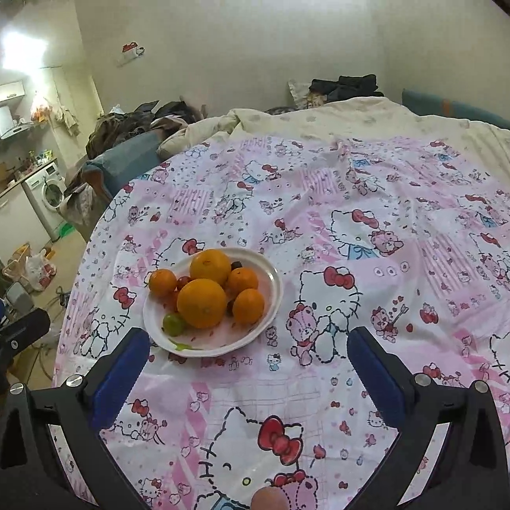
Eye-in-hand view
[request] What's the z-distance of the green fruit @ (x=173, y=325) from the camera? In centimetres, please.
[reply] The camera is 29.7 centimetres from the green fruit @ (x=173, y=325).
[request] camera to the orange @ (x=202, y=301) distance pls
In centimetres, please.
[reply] It's 28.5 centimetres away.
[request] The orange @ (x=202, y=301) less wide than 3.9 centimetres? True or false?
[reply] false
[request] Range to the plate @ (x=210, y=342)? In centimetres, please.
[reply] Maybe 29.0 centimetres.
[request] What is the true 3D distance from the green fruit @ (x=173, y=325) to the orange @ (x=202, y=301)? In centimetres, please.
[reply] 5.5 centimetres or so.
